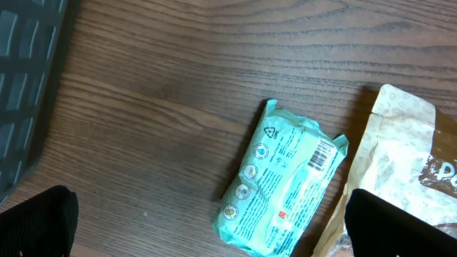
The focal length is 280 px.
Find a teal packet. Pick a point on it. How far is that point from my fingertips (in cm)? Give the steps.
Where the fingertips would meet: pixel (205, 202), depth ≈ 9.5 cm
Teal packet: pixel (271, 198), depth ≈ 22.8 cm
Forward = object depth - fingertip depth = 22.8 - 9.5 = 13.3 cm
Right of the fingertips ≈ 5.4 cm
Down from the fingertips ≈ 4.4 cm
Straight-line distance = √(forward² + right² + down²) = √(13.3² + 5.4² + 4.4²) = 15.0 cm
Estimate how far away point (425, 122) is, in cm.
20.5
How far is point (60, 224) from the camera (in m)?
0.088
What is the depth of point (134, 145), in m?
0.258
